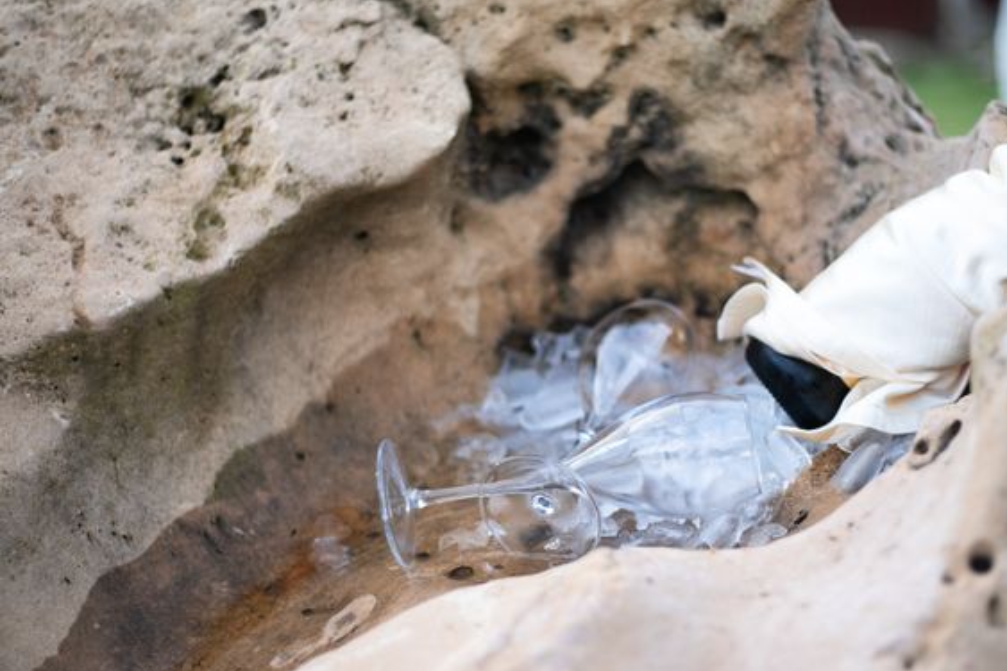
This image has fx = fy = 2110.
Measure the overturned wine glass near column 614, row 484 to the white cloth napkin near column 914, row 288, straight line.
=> 0.18 m
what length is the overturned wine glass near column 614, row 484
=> 0.21 m
